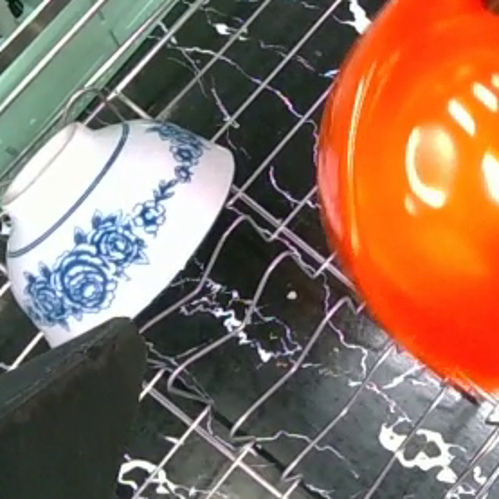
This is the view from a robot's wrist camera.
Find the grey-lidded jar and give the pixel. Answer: Not in this picture.
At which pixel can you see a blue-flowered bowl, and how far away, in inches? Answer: [112, 226], 10.6 inches
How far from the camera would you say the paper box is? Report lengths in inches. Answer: Not found.
